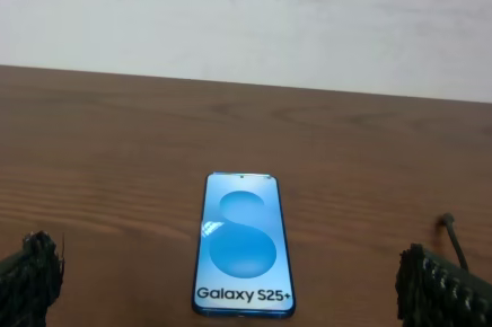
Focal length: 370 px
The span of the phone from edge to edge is 2.9 in.
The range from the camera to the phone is 11.1 in.
